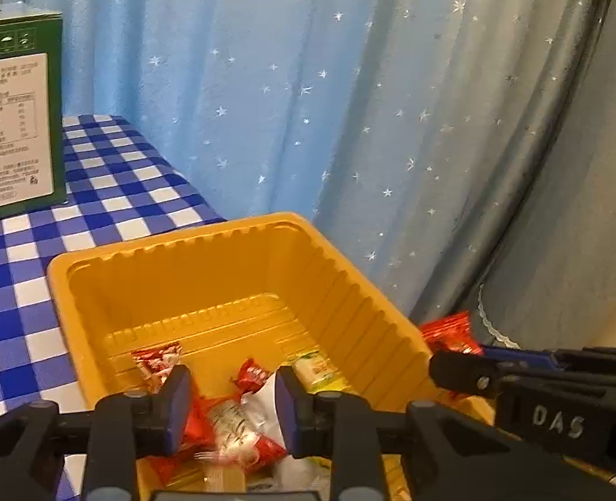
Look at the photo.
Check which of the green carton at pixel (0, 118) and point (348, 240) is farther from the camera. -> Point (348, 240).
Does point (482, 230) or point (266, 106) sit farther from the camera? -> Point (482, 230).
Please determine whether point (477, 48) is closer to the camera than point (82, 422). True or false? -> False.
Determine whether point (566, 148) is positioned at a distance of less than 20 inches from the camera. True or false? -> False.
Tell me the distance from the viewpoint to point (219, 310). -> About 14 inches.
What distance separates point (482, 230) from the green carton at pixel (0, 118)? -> About 44 inches.
